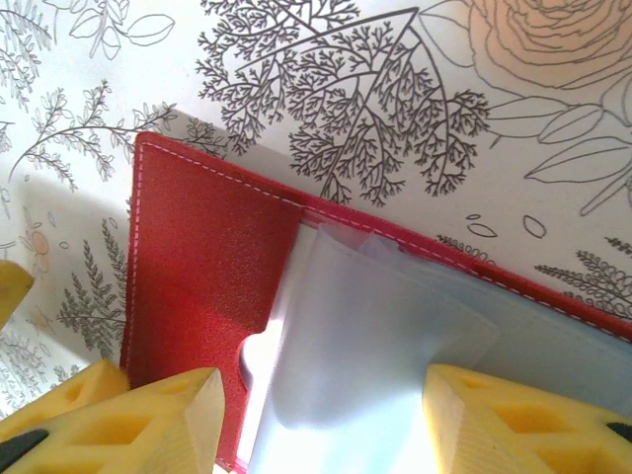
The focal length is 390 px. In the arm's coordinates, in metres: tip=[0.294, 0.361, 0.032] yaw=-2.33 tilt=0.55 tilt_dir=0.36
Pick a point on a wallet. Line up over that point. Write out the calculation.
Wallet: at (354, 301)
Going straight down, the gripper lands at: (338, 367)
Error right in the picture ≈ 0.004 m
Error up in the picture ≈ 0.019 m
Picture right, in the arm's axes = (cos(yaw), sin(yaw)) = (cos(-2.33), sin(-2.33)) = (-0.688, -0.725)
Picture up, in the arm's axes = (-sin(yaw), cos(yaw)) = (0.725, -0.688)
Move = error right × picture right + error up × picture up = 0.004 × (-0.688, -0.725) + 0.019 × (0.725, -0.688) = (0.011, -0.016) m
Goal = tip + move = (0.294, 0.361) + (0.011, -0.016) = (0.305, 0.345) m
Length of the move = √(0.011² + (-0.016)²) = 0.019 m
Already lined up (within 0.02 m)? 0.019 < 0.02, so yes
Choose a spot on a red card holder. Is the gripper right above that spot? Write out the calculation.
Red card holder: at (215, 224)
Going straight down, the gripper lands at: (338, 367)
Error right in the picture ≈ -0.042 m
Error up in the picture ≈ 0.035 m
Picture right, in the arm's axes = (cos(yaw), sin(yaw)) = (cos(-2.33), sin(-2.33)) = (-0.688, -0.725)
Picture up, in the arm's axes = (-sin(yaw), cos(yaw)) = (0.725, -0.688)
Move = error right × picture right + error up × picture up = -0.042 × (-0.688, -0.725) + 0.035 × (0.725, -0.688) = (0.054, 0.006) m
Goal = tip + move = (0.294, 0.361) + (0.054, 0.006) = (0.348, 0.367) m
Length of the move = √(0.054² + 0.006²) = 0.054 m
Lined up (within 0.02 m)? 0.054 ≥ 0.02, so no
